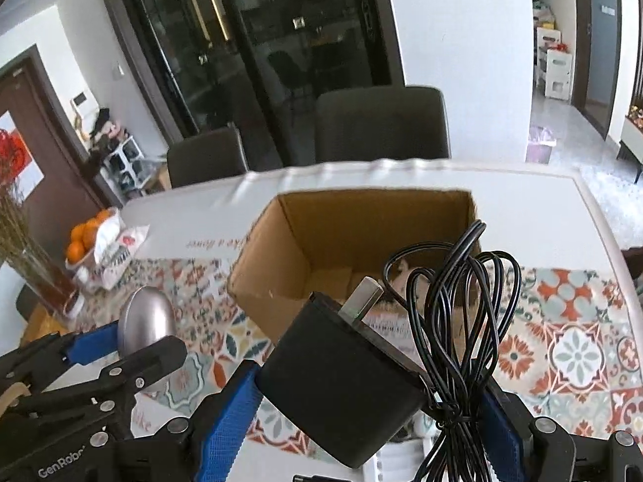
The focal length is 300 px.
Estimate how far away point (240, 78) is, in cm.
133.4
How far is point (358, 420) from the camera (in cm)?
10.0
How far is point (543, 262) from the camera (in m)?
0.40
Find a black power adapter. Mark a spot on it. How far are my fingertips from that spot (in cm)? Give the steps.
Where the fingertips would meet: at (363, 367), depth ≈ 12.9 cm
Black power adapter: at (341, 383), depth ≈ 10.1 cm
Ahead = object depth - fingertip depth = 10.1 - 12.9 = -2.8 cm
Right of the fingertips ≈ -0.8 cm
Down from the fingertips ≈ -0.2 cm
Straight-line distance = √(ahead² + right² + down²) = √((-2.8)² + (-0.8)² + (-0.2)²) = 2.9 cm
